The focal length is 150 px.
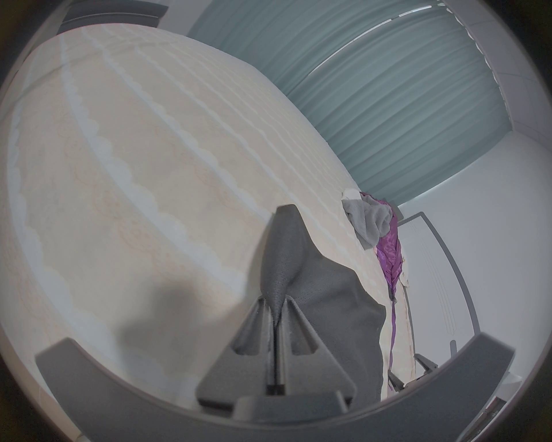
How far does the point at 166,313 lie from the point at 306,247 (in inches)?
5.28

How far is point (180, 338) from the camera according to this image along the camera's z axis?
6.1 centimetres

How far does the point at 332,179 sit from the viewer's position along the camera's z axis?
0.48 meters

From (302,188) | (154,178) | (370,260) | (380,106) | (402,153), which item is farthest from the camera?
(402,153)

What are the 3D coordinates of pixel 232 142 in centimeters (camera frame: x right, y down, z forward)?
(-5.6, -10.3, 17.6)

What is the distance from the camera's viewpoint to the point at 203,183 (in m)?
0.12

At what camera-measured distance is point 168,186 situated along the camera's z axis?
9.6 cm

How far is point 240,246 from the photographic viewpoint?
121 millimetres

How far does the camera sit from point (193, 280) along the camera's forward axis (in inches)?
3.29

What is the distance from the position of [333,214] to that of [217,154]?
26.2cm

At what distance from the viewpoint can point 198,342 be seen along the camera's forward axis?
67mm

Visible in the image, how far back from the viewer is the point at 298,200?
227 millimetres

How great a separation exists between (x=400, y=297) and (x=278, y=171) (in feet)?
3.18

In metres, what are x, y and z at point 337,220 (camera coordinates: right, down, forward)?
(0.135, -0.002, 0.316)

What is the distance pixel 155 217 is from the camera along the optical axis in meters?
0.08

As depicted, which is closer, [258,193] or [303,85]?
[258,193]

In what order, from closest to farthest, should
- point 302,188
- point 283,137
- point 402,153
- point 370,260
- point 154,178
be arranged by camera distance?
point 154,178 < point 302,188 < point 283,137 < point 370,260 < point 402,153

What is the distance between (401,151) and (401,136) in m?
0.15

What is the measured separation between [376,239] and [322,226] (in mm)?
239

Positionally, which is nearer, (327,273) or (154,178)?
(154,178)

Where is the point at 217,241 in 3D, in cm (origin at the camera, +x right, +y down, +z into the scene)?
(-4.4, 1.5, 10.8)

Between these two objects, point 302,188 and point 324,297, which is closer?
point 324,297

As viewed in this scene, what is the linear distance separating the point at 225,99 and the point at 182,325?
331 mm
